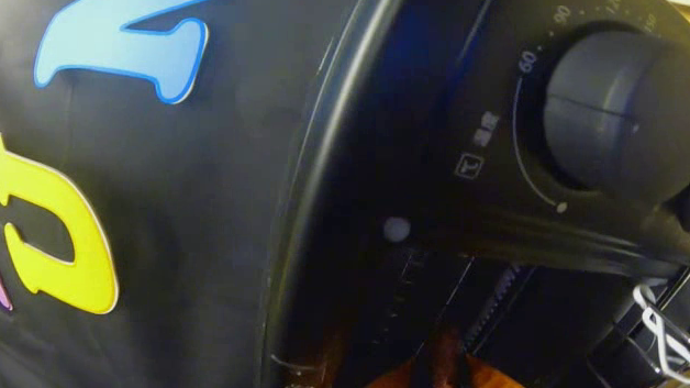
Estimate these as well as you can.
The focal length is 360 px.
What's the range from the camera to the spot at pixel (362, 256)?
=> 66 mm.
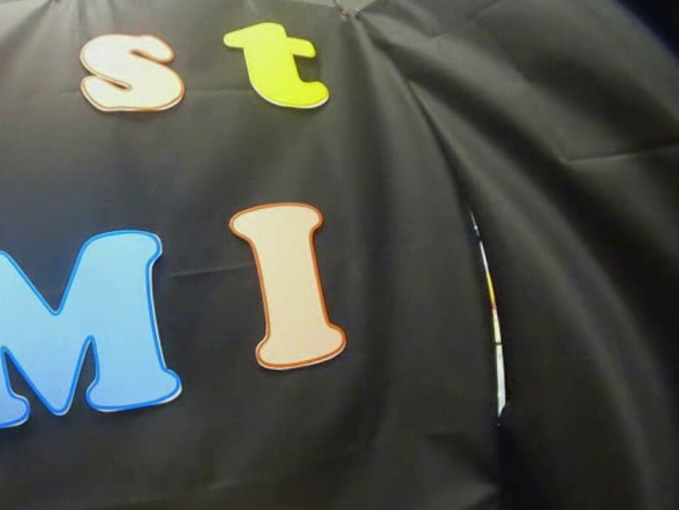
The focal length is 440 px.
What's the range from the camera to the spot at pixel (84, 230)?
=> 558 mm.
